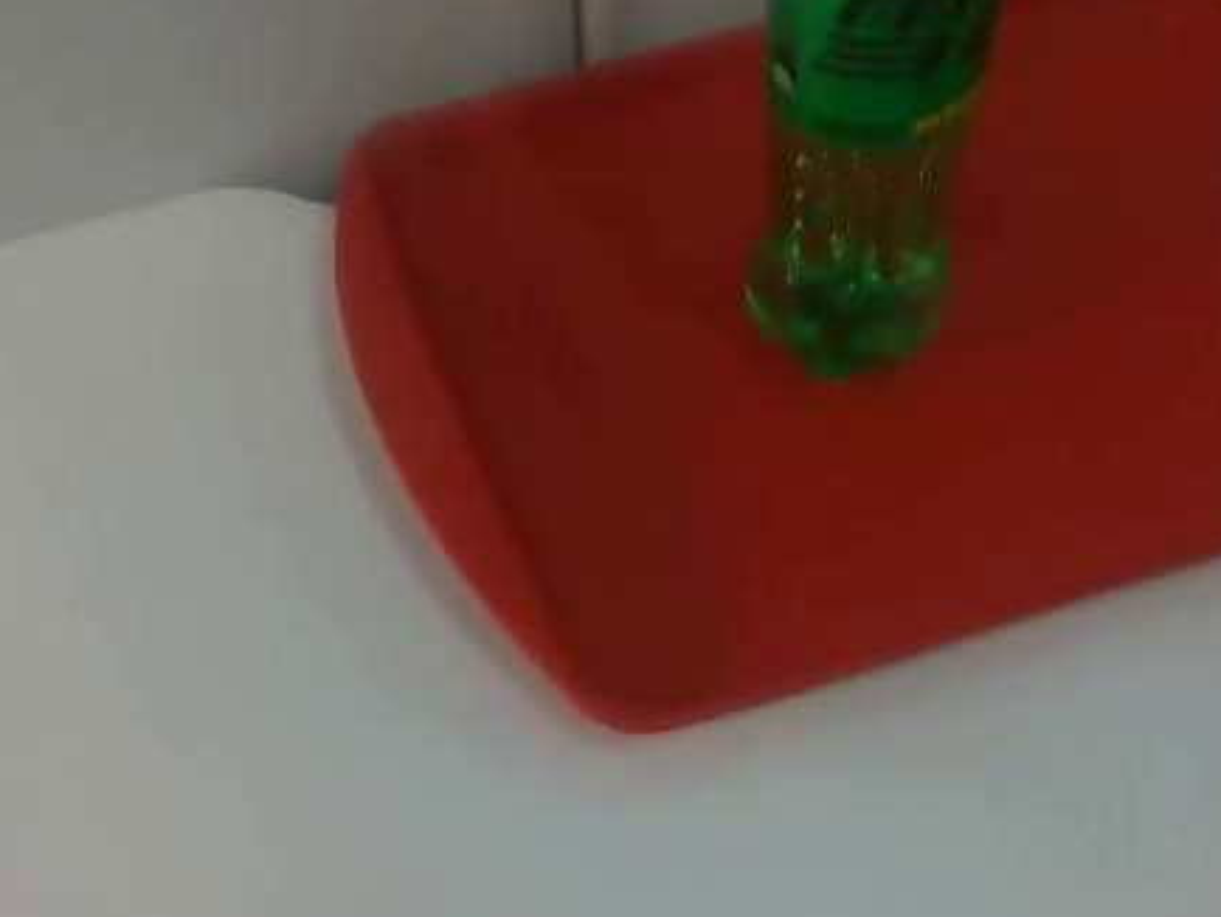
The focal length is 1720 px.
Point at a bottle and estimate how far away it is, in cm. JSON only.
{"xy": [884, 9], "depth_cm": 42.5}
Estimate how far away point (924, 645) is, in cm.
48.8
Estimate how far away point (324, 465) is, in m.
0.530
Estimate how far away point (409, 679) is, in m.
0.488
